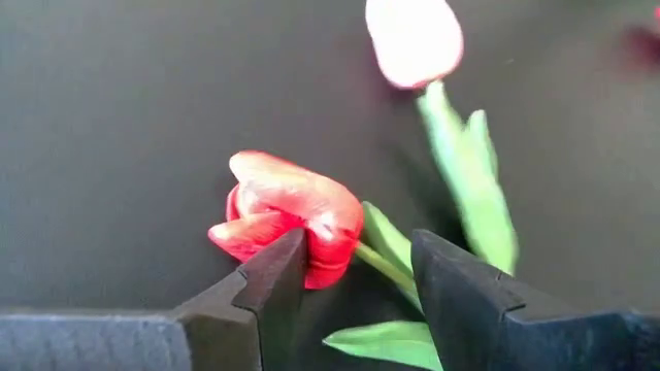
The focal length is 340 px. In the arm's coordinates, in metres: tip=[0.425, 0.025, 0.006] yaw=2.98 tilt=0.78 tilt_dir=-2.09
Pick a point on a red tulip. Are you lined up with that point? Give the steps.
Red tulip: pixel (290, 217)
Going straight down, the gripper lands at: (356, 249)
Gap right in the picture ≈ -0.024 m
Gap up in the picture ≈ 0.007 m
Picture right, in the arm's axes = (cos(yaw), sin(yaw)) = (cos(2.98), sin(2.98)) = (-0.987, 0.161)
Picture up, in the arm's axes = (-sin(yaw), cos(yaw)) = (-0.161, -0.987)
Move = gap right * picture right + gap up * picture up = -0.024 * (-0.987, 0.161) + 0.007 * (-0.161, -0.987) = (0.023, -0.011) m
Goal = tip + move = (0.425, 0.025) + (0.023, -0.011) = (0.448, 0.014) m
Distance to move = sqrt(0.023^2 + (-0.011)^2) = 0.025 m
Lined up (within 0.02 m)? 0.025 >= 0.02, so no
